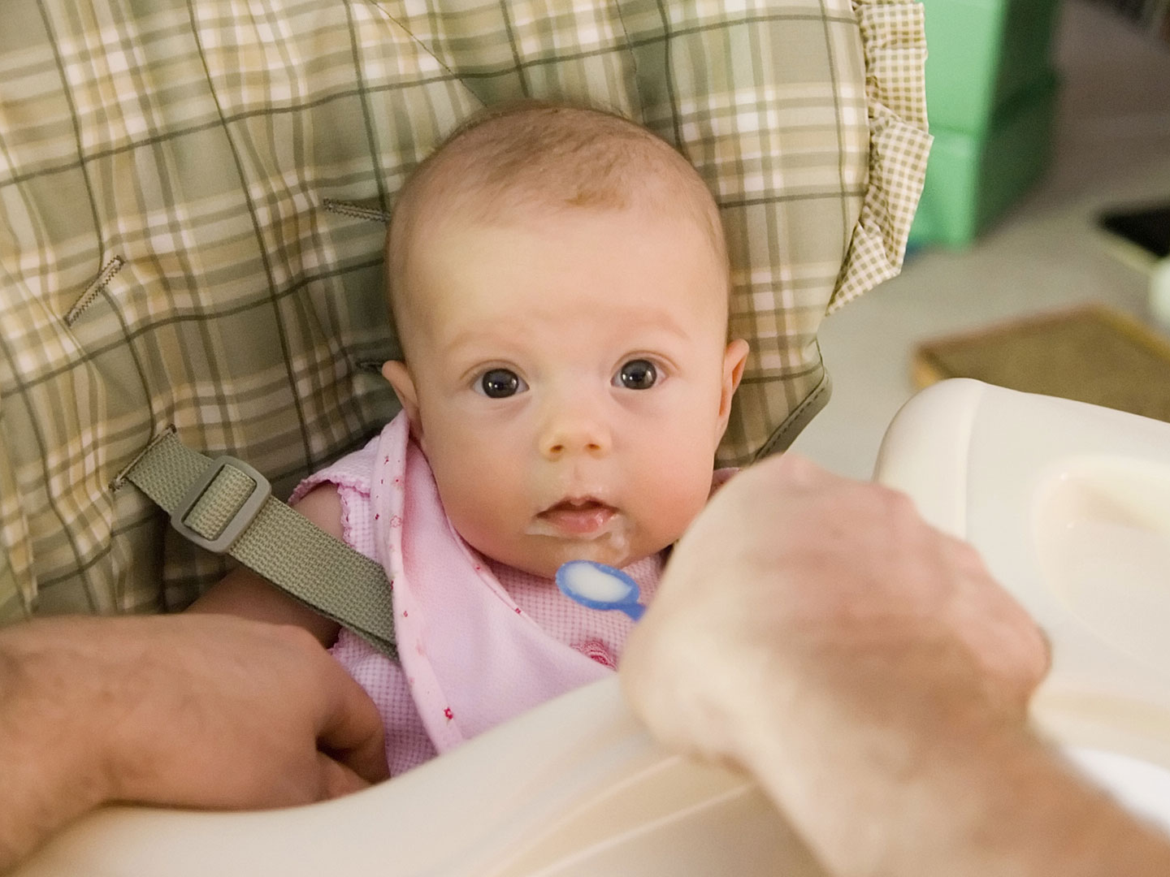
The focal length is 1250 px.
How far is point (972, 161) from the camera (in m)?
2.27
